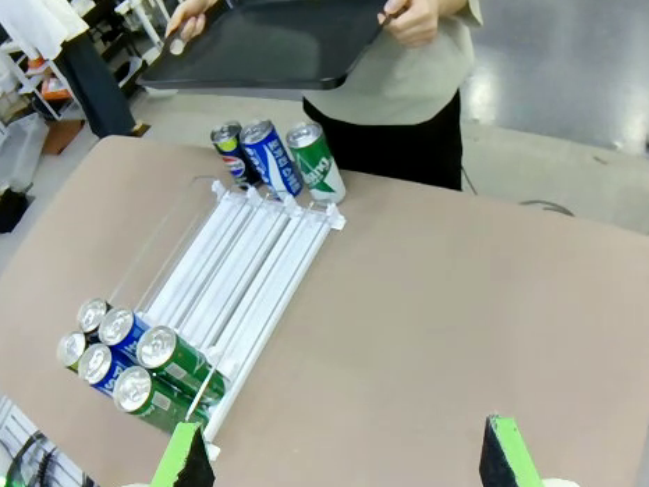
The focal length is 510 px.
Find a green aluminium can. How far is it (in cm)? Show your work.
Location: (308, 144)
Edges: (301, 171), (333, 157)
Size in the image = sqrt((333 - 301)^2 + (171 - 157)^2) = 35 px
Physical size: about 4.9 cm
Distance from the camera = focal length * physical size / size in the image = 510 * 4.9 / 35 = 71.4 cm
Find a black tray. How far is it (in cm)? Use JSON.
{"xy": [295, 35], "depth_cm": 60.9}
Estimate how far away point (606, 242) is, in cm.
60.9
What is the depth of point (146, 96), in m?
2.871
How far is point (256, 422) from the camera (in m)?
0.599
